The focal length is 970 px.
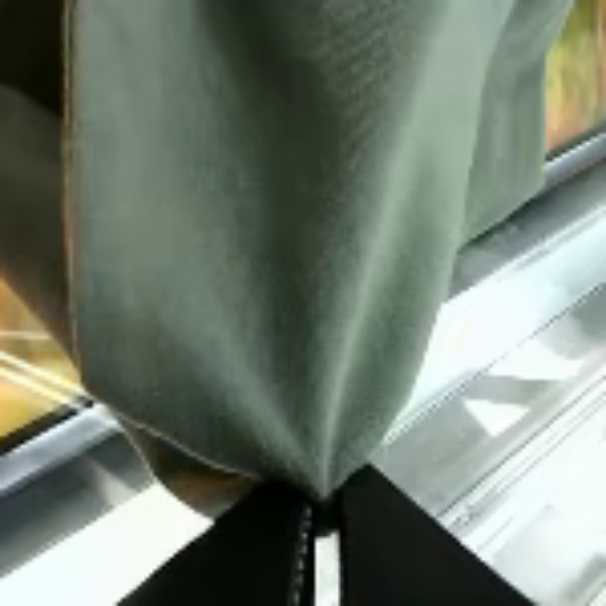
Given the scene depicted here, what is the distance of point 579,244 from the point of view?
451 mm

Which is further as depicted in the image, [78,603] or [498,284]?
[498,284]

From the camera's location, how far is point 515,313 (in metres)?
0.42

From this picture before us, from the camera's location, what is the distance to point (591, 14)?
0.44 metres

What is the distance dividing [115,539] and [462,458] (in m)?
0.17

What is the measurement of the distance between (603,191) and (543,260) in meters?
0.06

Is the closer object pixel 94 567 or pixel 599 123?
pixel 94 567

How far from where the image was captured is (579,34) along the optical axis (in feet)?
1.44

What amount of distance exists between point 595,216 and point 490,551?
16.5 cm

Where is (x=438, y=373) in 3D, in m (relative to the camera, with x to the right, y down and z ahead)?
(0.055, 0.029, 0.395)

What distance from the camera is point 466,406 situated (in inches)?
16.22

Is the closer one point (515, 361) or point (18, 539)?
point (18, 539)

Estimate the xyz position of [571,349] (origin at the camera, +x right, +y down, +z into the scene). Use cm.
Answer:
(12.8, 2.2, 46.1)

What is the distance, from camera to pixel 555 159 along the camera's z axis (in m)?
0.46

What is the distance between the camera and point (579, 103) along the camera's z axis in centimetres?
45.6

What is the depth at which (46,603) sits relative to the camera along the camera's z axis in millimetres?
288

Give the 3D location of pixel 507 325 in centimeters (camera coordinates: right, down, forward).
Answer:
(8.9, 1.0, 42.2)

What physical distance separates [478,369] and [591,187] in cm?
11.9

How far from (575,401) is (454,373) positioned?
9.9 cm

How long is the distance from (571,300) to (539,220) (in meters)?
0.04

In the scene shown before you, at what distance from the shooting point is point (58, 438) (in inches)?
11.05
